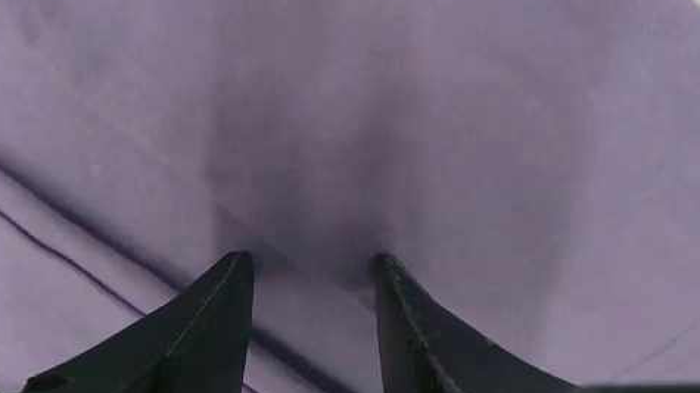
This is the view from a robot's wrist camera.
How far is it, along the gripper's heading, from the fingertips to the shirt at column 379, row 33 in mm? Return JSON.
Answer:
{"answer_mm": 31}
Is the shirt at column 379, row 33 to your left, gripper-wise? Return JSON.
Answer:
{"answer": false}
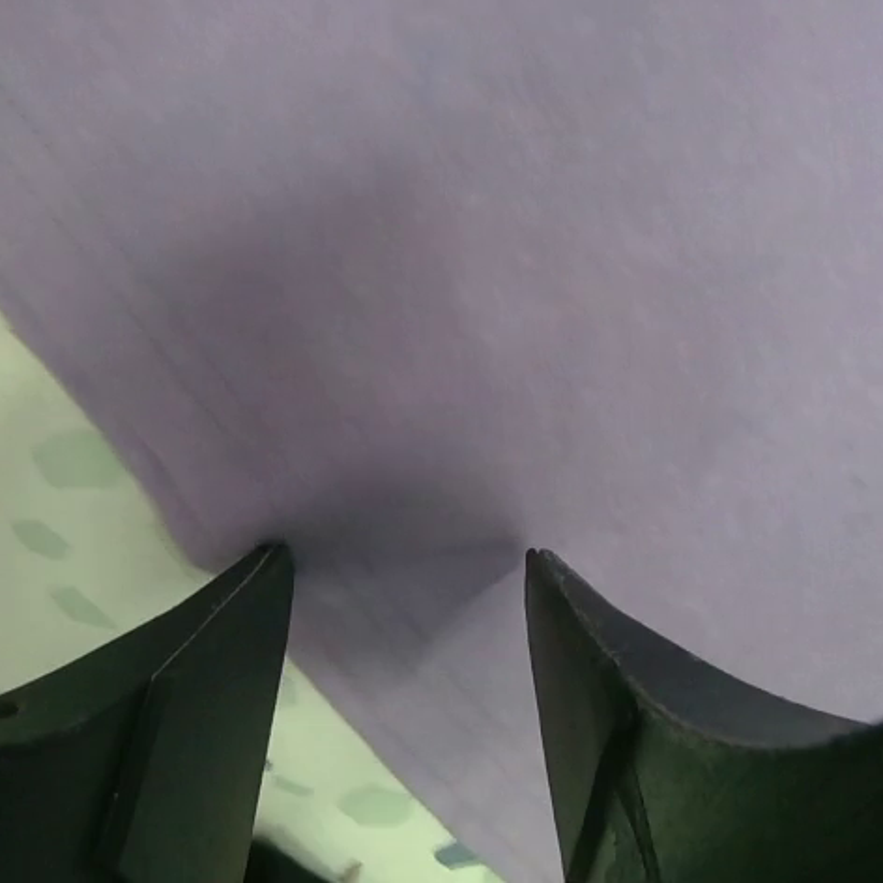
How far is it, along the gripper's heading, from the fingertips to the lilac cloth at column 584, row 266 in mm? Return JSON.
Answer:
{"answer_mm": 34}
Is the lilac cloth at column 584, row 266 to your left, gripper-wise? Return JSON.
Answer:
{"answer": false}
